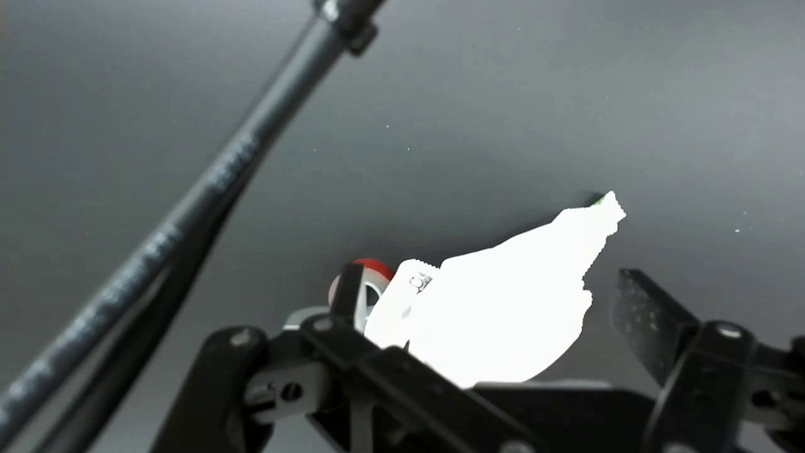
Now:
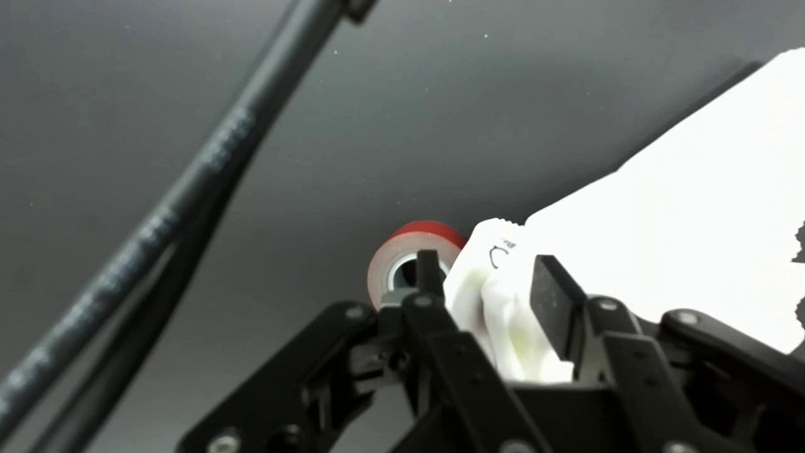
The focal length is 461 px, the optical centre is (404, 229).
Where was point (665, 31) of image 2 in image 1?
[512, 155]
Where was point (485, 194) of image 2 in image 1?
[407, 243]
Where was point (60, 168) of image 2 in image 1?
[112, 209]
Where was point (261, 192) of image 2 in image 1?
[259, 233]
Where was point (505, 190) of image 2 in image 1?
[420, 241]
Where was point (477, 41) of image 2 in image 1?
[404, 150]
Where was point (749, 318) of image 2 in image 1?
[554, 325]
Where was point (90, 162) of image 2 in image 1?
[136, 206]
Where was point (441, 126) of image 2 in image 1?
[381, 199]
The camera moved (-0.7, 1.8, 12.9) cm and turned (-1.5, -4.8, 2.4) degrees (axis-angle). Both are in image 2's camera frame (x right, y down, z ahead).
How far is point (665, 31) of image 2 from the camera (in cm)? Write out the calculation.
In image 1: (512, 155)
Lens distortion: small
Without the rotation = (512, 155) rotated by (1.5, 4.8, -2.4) degrees = (551, 135)
Parallax in x = 551 − 665 = -114 px
Pixels from centre = 551 − 404 = 147 px
Depth = (focal length × move right − pixels from centre × move ahead) ÷ parallax = (461 × (-0.7) − 147 × 12.9) ÷ (-114) = (-322.7 − 1896.3) ÷ (-114) = -2219 ÷ (-114) = 19.5 cm
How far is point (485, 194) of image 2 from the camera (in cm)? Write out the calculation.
In image 1: (407, 243)
Lens distortion: small
Without the rotation = (407, 243) rotated by (1.5, 4.8, -2.4) degrees = (446, 230)
Parallax in x = 446 − 485 = -39 px
Pixels from centre = 446 − 404 = 42 px
Depth = (focal length × move right − pixels from centre × move ahead) ÷ parallax = (461 × (-0.7) − 42 × 12.9) ÷ (-39) = (-322.7 − 541.8) ÷ (-39) = -864.5 ÷ (-39) = 22.2 cm
